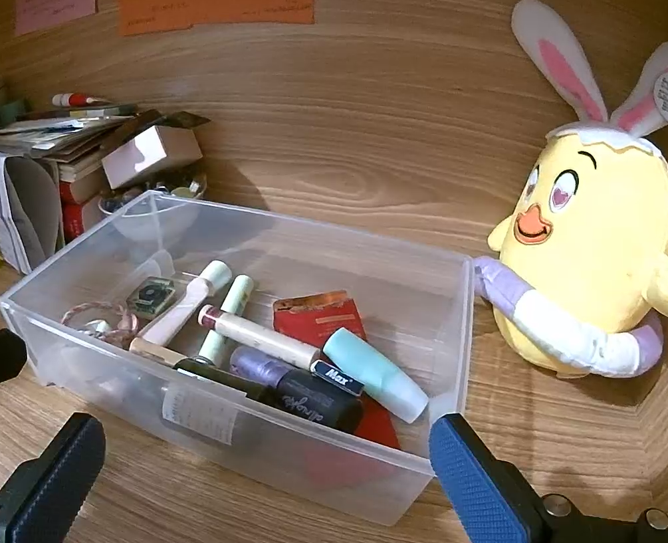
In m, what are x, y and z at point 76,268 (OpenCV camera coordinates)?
(-0.175, -0.005, 0.242)

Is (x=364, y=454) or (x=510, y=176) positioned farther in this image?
(x=510, y=176)

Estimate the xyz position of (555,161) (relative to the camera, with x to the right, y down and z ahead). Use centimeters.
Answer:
(15.2, -7.6, 24.3)

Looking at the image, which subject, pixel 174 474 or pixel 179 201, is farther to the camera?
pixel 179 201

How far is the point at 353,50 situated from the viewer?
1.048 ft

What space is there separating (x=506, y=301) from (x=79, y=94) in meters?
0.472

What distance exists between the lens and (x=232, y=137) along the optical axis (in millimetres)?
384

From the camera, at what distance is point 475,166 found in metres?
0.348

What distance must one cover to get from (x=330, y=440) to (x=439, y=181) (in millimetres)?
281

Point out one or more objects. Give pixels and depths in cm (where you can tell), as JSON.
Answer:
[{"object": "clear plastic bin", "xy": [443, 345]}, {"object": "mint bottle", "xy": [375, 375], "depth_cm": 23.5}, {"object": "red packet", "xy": [319, 314], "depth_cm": 26.7}, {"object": "lip product", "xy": [258, 339], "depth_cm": 24.2}]

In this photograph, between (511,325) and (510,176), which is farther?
(510,176)

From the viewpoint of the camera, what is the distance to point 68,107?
37.9 centimetres

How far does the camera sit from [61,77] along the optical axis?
0.373 meters

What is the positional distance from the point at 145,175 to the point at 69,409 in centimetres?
22.9

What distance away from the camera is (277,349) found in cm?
23.7

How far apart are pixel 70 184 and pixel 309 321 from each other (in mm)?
265

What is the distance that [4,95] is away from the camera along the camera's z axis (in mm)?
381

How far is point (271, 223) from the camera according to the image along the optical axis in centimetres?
29.1
